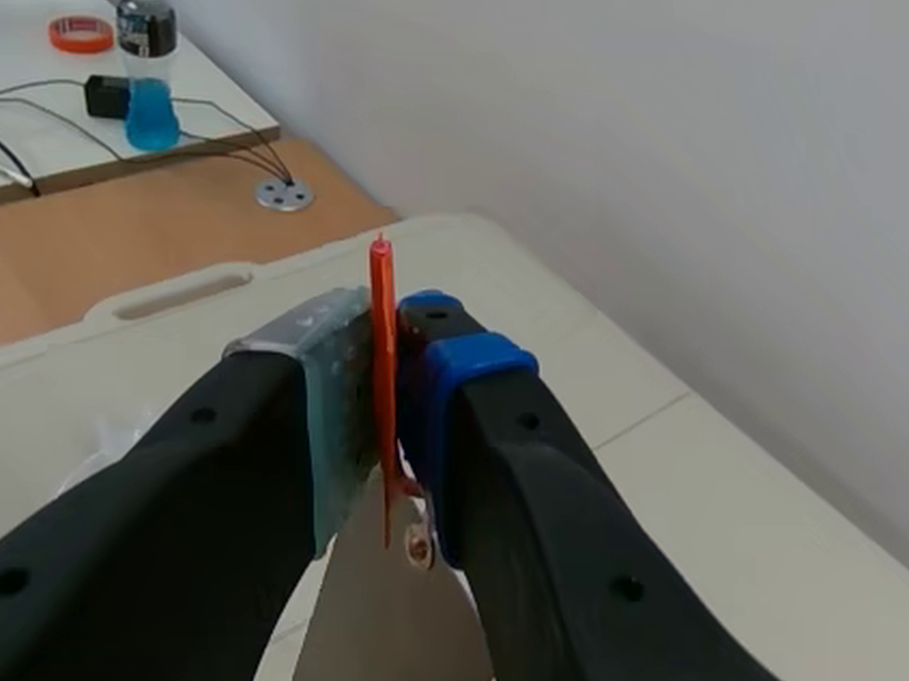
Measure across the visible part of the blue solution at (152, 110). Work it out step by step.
Physical size ≈ 9.4 cm
Edge pixels: (152, 78), (152, 151)
Size in pixels = 151 − 78 = 73 px
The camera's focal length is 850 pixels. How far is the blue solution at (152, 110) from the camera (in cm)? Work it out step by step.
Distance = focal length × physical size ÷ size in pixels = 850 × 9.4 ÷ 73 = 109.5 cm
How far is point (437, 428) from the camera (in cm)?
10.3
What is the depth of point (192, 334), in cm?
58.5
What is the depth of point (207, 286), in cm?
62.8
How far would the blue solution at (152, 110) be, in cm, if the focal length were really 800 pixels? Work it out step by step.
Distance = focal length × physical size ÷ size in pixels = 800 × 9.4 ÷ 73 = 103.0 cm
